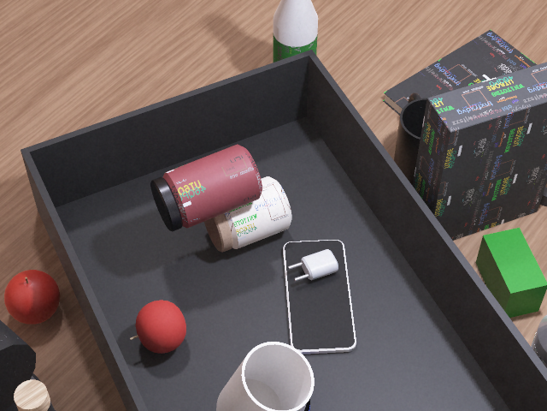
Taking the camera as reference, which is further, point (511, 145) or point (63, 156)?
point (63, 156)

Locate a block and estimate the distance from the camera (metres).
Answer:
[511, 272], 1.243 metres

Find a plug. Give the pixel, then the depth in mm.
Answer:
[317,265], 1280 mm

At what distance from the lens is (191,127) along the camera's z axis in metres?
1.377

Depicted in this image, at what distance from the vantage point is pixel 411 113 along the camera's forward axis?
138.3 cm

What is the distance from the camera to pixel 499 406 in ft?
3.921

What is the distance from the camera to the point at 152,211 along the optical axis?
1367 mm

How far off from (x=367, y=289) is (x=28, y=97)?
57.0 centimetres

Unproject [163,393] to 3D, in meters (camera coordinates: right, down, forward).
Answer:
(-0.126, 0.215, 1.204)

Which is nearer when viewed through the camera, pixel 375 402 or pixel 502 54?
pixel 375 402

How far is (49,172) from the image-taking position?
51.87 inches

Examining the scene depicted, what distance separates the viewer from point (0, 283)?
1.300m

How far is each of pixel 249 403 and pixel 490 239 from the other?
0.398 metres

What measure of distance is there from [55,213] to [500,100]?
1.729 feet

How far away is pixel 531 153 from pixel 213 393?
1.549 ft

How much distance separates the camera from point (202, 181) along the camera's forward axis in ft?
4.001

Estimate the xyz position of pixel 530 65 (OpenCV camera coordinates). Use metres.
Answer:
(0.371, -0.202, 1.515)

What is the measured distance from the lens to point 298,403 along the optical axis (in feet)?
3.572

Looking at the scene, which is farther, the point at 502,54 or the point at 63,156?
the point at 502,54
